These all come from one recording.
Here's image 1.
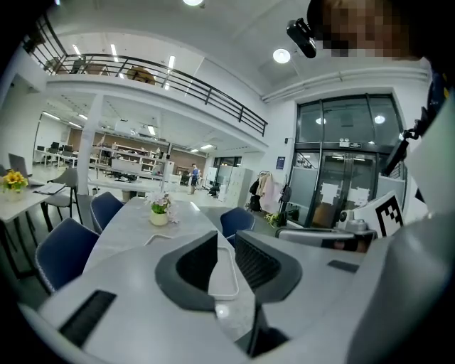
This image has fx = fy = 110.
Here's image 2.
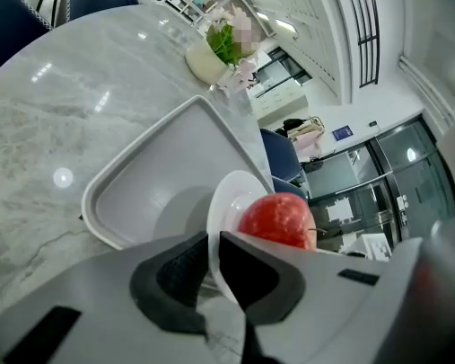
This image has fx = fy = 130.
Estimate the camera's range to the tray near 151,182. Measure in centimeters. 12
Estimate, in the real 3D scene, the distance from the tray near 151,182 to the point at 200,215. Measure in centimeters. 7
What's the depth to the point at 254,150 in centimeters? 41
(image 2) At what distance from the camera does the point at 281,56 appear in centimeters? 418
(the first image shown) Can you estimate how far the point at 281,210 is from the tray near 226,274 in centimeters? 356
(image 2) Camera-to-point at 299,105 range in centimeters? 325
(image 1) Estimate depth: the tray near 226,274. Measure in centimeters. 35
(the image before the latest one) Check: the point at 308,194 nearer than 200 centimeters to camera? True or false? false
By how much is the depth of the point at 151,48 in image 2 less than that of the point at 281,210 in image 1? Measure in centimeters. 315
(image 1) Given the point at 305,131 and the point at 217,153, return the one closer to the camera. point at 305,131
